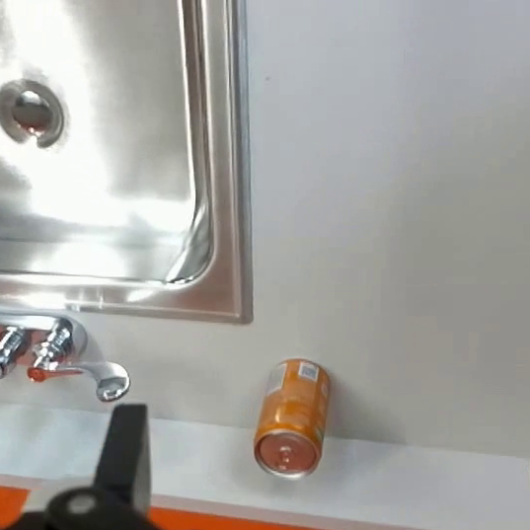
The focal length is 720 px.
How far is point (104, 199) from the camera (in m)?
0.721
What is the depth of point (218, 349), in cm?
68.9
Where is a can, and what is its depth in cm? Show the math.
Location: (294, 406)
Edge pixels: (261, 413), (325, 423)
Size in pixels = √((325 - 261)² + (423 - 413)²) = 65 px
Real size ≈ 5.5 cm
Distance = focal length × real size / size in pixels = 720 × 5.5 / 65 = 60.9 cm
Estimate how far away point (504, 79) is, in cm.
49.9
